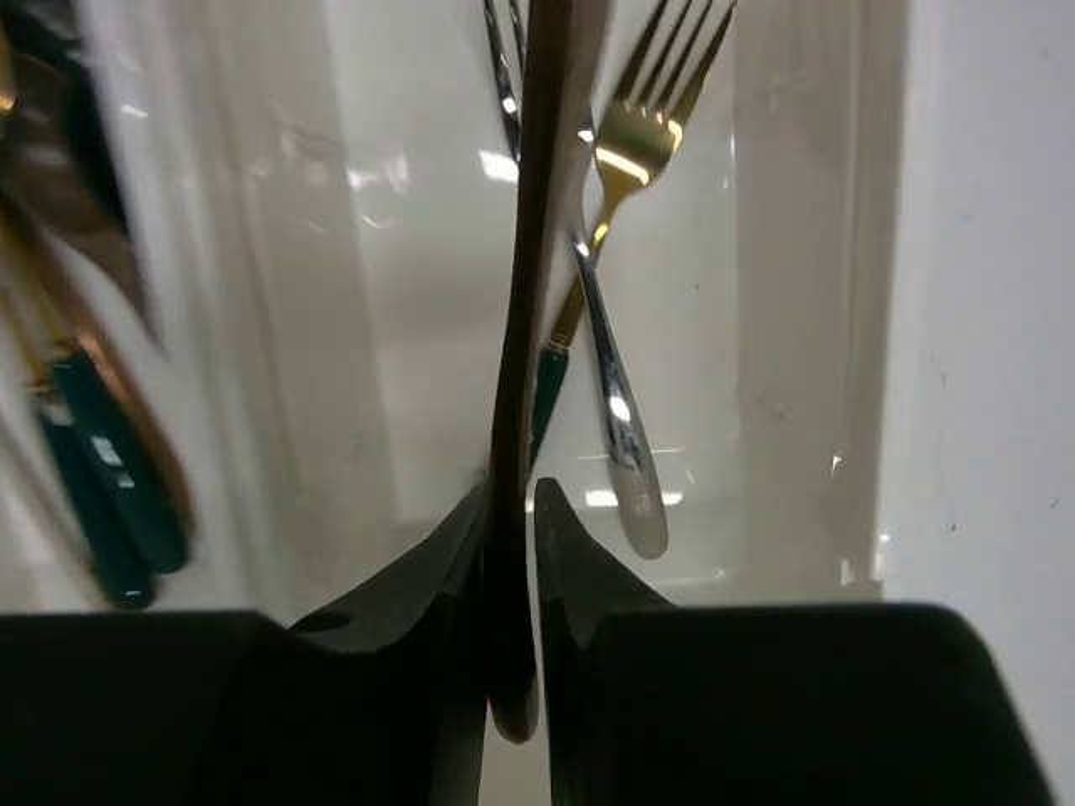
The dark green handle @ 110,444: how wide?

0.6 in

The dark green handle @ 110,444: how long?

3.1 in

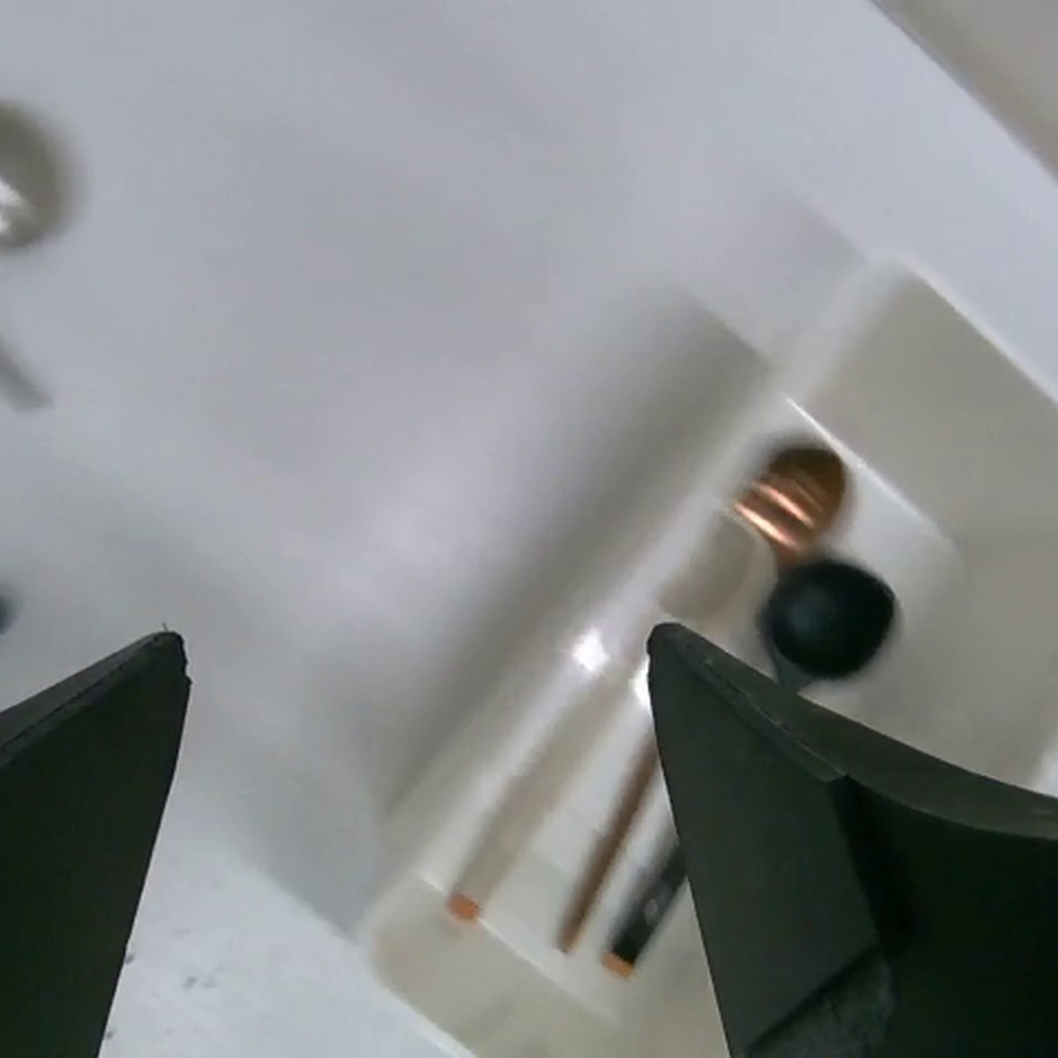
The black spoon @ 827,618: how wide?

2.0 in

